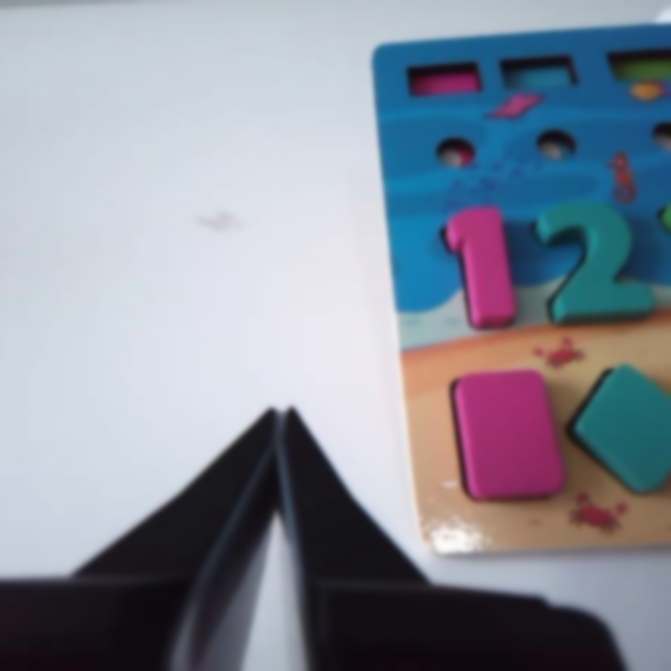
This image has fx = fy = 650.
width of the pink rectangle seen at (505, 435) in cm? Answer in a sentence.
I'd put it at 2.7 cm.
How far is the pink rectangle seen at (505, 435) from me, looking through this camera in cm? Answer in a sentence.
The depth is 18.0 cm.
